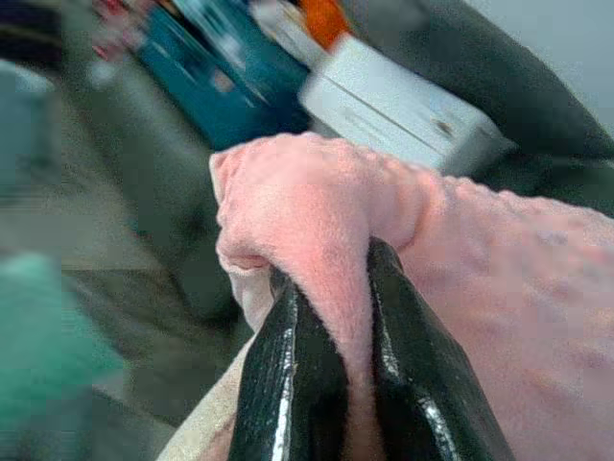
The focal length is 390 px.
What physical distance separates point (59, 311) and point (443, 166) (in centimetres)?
67.3

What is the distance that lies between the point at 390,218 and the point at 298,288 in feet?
0.168

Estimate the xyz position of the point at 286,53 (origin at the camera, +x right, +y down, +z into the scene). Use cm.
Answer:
(-5.8, -40.8, 90.7)

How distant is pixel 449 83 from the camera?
0.734m

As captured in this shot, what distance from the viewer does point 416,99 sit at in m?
0.761

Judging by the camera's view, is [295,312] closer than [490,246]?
Yes

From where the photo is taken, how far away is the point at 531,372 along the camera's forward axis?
9.6cm

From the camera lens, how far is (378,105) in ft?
2.585

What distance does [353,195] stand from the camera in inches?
3.61

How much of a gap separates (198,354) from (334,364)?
3.129ft

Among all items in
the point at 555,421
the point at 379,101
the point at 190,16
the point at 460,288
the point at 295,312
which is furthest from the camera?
the point at 190,16

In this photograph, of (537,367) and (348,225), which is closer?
(348,225)

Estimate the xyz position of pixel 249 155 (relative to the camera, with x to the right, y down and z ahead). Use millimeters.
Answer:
(-22, -27, 141)

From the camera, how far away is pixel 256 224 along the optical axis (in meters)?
0.081

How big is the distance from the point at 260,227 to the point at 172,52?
1.088m

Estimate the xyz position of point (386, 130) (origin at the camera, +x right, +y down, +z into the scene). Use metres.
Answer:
(0.148, -0.196, 0.775)

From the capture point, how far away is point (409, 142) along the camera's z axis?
755 millimetres

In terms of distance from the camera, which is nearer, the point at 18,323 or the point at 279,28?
the point at 18,323

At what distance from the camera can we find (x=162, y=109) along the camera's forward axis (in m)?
0.993

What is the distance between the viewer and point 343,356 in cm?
6.2

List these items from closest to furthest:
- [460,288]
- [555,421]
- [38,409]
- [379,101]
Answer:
1. [555,421]
2. [460,288]
3. [38,409]
4. [379,101]

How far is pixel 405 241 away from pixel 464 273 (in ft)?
0.069

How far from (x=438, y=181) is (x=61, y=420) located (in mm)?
707
